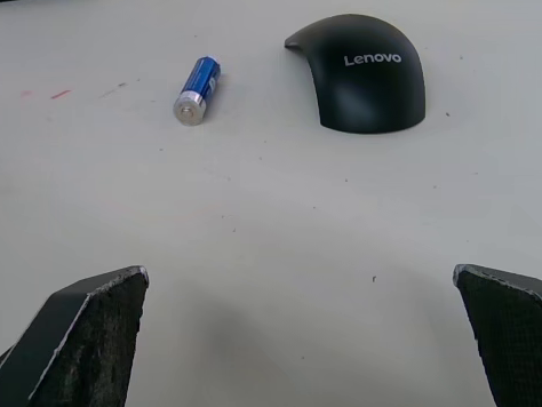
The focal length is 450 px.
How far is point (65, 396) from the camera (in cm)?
6.2
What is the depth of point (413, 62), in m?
0.200
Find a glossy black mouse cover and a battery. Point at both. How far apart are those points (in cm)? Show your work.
Glossy black mouse cover: at (364, 61), depth: about 19.8 cm
Battery: at (198, 89), depth: about 20.4 cm
Gap in the image plane: about 7.5 cm
Depth gap = 20.4 - 19.8 = 0.6 cm
Straight-line distance = sqrt(gap in the image plane^2 + depth gap^2) = sqrt(7.5^2 + 0.6^2) = 7.5 cm
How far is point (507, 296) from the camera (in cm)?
8.1
